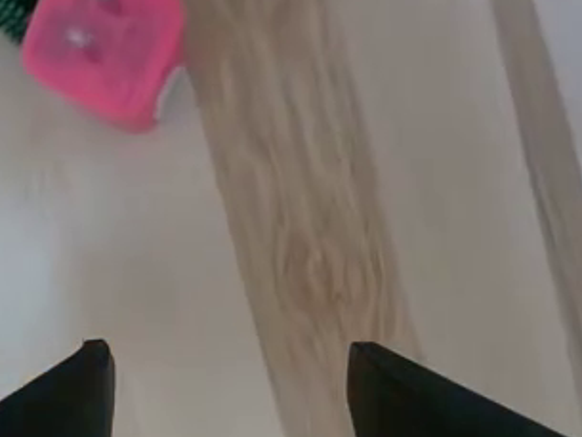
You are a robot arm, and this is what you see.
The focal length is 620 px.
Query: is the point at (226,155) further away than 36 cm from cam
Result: No.
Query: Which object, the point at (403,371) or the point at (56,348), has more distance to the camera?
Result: The point at (56,348).
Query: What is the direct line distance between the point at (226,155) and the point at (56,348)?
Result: 7.9 cm.
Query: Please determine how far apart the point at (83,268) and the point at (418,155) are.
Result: 10.7 cm.
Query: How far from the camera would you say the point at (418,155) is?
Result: 19.6 cm.
